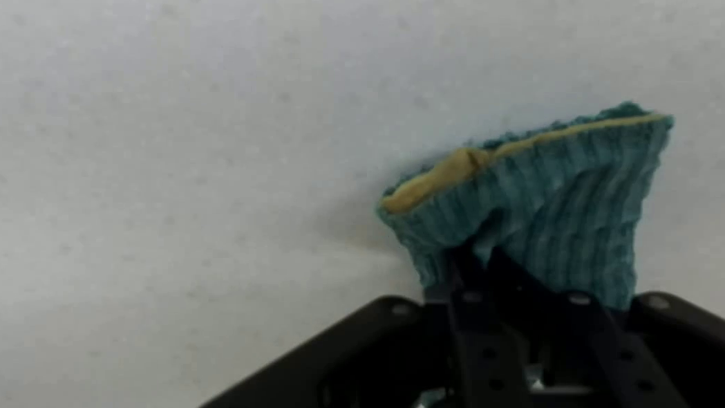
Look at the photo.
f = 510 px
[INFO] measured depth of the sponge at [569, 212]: 0.14 m.
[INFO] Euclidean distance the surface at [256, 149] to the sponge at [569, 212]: 0.10 m.
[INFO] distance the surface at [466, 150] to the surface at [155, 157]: 0.10 m.
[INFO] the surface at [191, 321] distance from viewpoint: 0.19 m.
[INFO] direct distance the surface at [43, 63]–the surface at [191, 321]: 0.10 m.
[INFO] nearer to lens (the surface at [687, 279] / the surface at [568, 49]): The surface at [568, 49].
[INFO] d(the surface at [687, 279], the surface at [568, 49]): 0.09 m.
